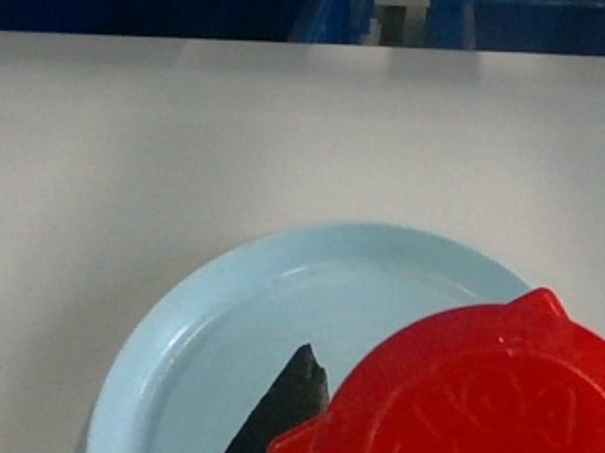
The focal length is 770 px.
Is the distance from the camera to the point at <270, 236> greater than the distance to the point at <403, 342>? Yes or no?
yes
What's the distance from my viewpoint to the point at <399, 191>? Roughly is fine.
about 0.38 metres
how about the point at <89, 197>, is it farther than 0.2 metres from the camera
Yes or no?
yes
Would the point at <112, 168> be farther from the viewpoint than the point at <469, 313>? Yes or no?
yes
What's the z-distance of the point at <403, 120> from the camera? Roughly is fine.
about 0.42 metres
What is the Euclidean distance between the point at <112, 168> and the point at <469, 313>? Roughly is fine.
about 0.36 metres
